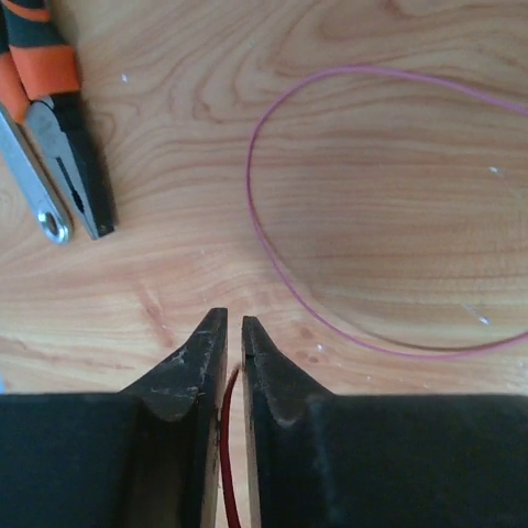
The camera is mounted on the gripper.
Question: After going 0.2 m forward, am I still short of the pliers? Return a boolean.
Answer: false

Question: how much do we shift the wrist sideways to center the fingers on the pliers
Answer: About 0.087 m to the left, I think.

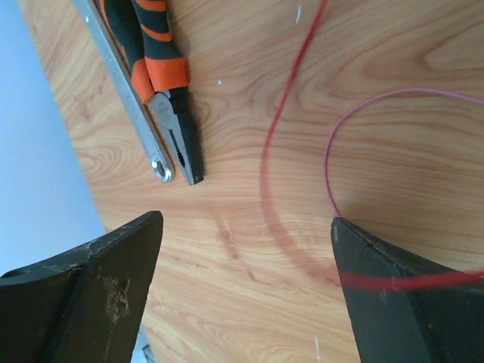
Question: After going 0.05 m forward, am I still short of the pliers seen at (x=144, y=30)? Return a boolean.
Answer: true

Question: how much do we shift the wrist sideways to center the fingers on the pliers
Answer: About 0.066 m to the left, I think.

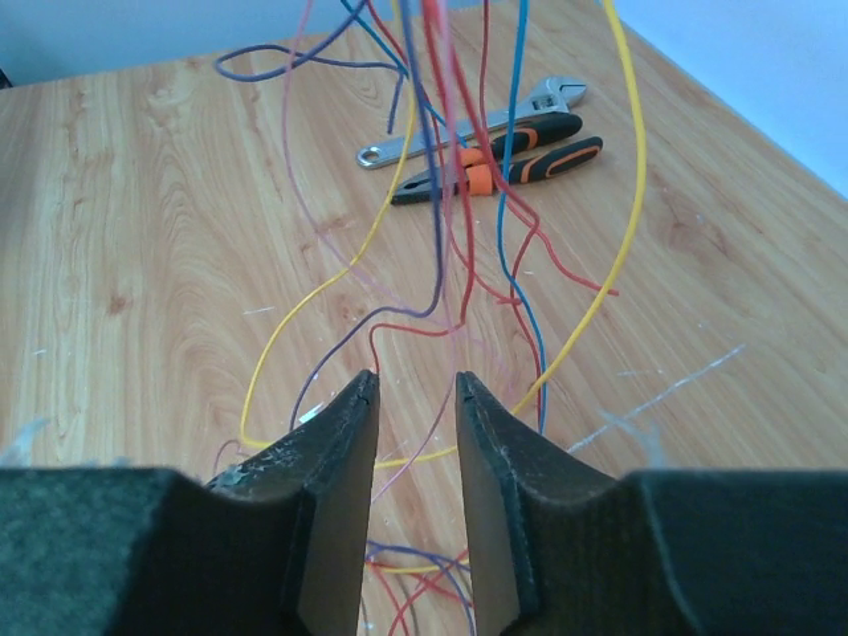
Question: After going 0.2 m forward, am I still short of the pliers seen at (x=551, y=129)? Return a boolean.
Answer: true

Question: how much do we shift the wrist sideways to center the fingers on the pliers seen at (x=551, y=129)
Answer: About 0.126 m to the right, I think.

